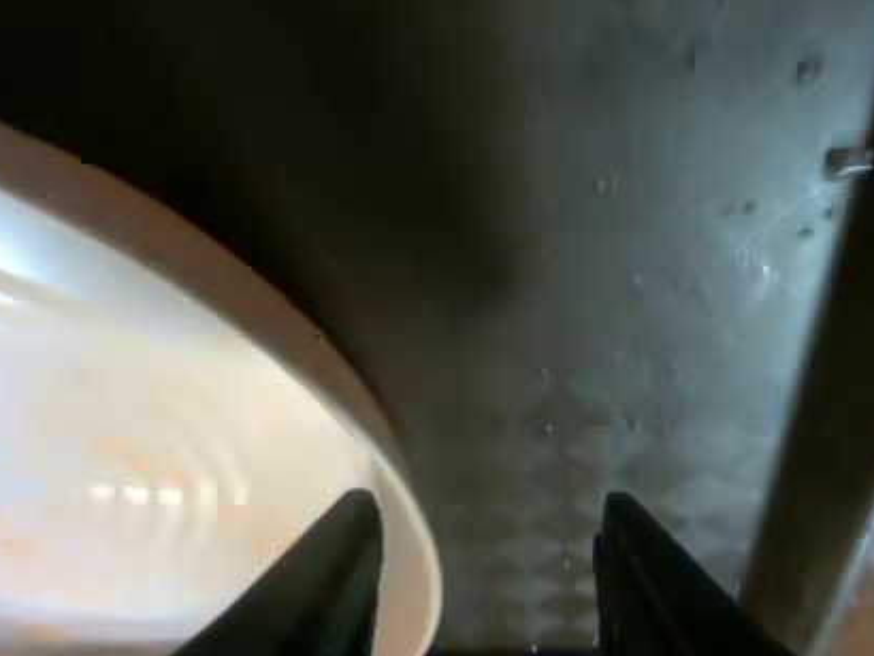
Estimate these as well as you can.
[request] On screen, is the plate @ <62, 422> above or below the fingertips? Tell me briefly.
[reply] In the frame, the plate @ <62, 422> is above the fingertips.
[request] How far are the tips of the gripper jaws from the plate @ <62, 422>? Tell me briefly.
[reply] The distance from the fingertips to the plate @ <62, 422> is 8.1cm.
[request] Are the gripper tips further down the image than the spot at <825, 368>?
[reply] Yes.
